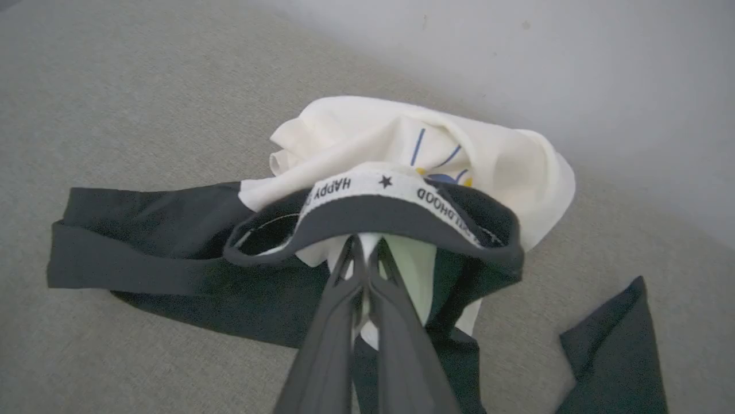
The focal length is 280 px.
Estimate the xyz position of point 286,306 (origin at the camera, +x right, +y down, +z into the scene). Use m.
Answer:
(-0.056, 0.071, 0.199)

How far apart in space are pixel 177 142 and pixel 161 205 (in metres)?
0.074

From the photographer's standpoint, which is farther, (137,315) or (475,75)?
(475,75)

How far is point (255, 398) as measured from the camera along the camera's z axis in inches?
7.13

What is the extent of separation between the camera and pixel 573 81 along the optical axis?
1.097ft

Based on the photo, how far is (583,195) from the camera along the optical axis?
0.282m

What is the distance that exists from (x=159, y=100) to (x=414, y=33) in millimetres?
327

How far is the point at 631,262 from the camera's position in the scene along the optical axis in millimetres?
254

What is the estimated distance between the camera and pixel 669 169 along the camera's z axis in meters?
0.349

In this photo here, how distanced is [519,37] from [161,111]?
15.71 inches

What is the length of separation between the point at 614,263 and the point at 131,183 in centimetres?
42.8

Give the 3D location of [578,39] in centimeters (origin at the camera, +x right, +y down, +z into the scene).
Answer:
(23.3, -18.2, 29.9)

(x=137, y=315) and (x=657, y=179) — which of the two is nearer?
(x=137, y=315)

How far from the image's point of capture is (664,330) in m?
0.228

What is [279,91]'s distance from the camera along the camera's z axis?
30.0cm

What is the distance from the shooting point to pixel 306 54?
333 millimetres

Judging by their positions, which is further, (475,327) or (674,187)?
(674,187)

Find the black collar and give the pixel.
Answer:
(373, 215)
